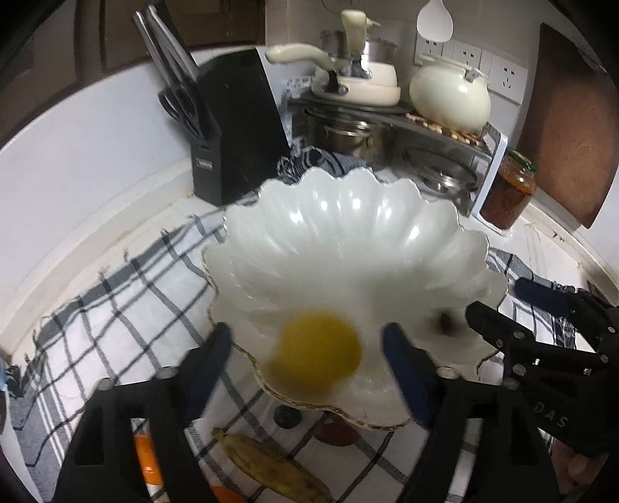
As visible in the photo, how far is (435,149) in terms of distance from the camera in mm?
445

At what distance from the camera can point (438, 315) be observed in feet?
0.702

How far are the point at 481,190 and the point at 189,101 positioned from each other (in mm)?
438

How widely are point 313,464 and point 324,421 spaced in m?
0.040

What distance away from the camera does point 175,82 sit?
0.201 metres

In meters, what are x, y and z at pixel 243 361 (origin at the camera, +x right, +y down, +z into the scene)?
(-0.057, 0.088, 0.195)

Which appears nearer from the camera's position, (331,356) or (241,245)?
(331,356)

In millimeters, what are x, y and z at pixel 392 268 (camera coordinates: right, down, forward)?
(99, 6, 264)

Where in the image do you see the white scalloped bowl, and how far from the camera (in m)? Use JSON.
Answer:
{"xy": [348, 240], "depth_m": 0.289}

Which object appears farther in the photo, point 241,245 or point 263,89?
point 263,89

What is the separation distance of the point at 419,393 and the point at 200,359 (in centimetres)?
8.0

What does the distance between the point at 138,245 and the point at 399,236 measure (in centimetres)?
36.5

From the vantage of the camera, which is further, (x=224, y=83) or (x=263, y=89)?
(x=263, y=89)

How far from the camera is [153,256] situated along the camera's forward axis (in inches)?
10.46

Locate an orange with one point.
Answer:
[144, 460]

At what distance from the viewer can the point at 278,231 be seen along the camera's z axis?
0.876 ft

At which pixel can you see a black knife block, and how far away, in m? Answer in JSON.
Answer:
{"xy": [236, 128], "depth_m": 0.271}

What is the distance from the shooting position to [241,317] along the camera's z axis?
17.6 centimetres

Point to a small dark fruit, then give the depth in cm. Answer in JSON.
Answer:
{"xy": [287, 416], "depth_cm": 15.5}

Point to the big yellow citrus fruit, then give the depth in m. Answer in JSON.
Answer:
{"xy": [317, 352], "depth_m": 0.145}

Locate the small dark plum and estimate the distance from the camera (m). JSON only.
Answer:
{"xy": [446, 323], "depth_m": 0.201}

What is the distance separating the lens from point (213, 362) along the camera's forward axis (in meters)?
0.083

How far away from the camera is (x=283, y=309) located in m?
0.223
